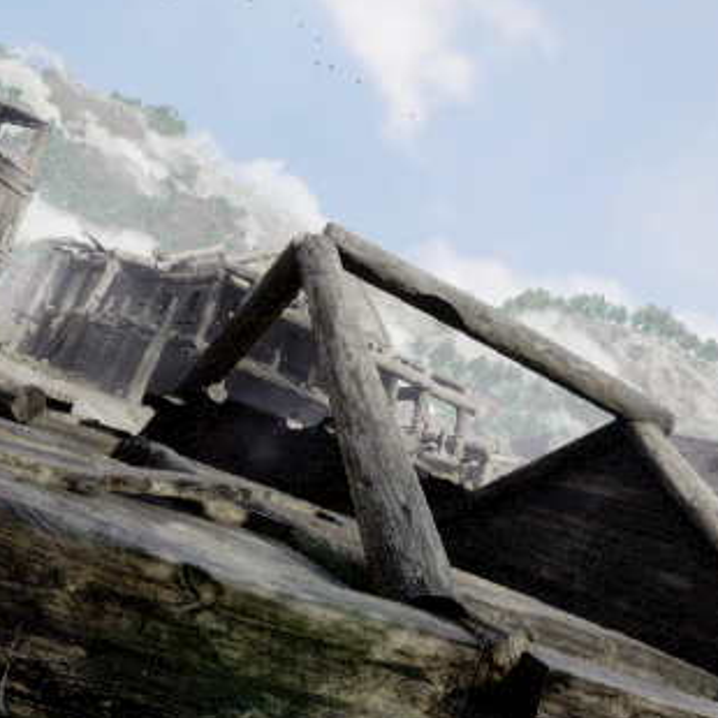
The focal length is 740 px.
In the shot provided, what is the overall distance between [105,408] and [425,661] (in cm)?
1728

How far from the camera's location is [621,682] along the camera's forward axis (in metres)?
4.07

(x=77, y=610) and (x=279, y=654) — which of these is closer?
(x=77, y=610)

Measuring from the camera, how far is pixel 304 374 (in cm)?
2720

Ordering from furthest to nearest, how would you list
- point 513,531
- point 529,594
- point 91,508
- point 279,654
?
1. point 513,531
2. point 529,594
3. point 91,508
4. point 279,654

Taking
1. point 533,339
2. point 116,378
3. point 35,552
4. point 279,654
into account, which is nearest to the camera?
point 35,552

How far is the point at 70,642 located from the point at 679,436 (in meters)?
48.8

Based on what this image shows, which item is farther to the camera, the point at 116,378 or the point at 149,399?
the point at 116,378

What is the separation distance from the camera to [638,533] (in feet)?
30.1

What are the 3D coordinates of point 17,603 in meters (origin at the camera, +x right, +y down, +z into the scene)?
(-1.27, 0.90, 2.69)

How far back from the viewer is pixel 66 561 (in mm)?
2765

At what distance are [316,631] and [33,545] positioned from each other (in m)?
1.22

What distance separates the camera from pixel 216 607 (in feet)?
9.85

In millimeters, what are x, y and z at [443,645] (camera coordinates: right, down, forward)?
(355, 1263, 3480)

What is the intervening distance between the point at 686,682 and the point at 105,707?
19.5ft

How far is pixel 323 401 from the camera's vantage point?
978 inches

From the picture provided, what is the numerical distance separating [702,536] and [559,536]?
2.11 m

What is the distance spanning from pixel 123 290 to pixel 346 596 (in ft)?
96.0

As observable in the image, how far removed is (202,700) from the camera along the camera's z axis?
2918mm

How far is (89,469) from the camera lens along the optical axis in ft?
13.4

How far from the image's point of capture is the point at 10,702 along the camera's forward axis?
2.57 m

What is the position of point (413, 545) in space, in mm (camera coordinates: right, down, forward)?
(278, 1019, 4262)

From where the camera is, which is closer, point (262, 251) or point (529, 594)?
point (529, 594)
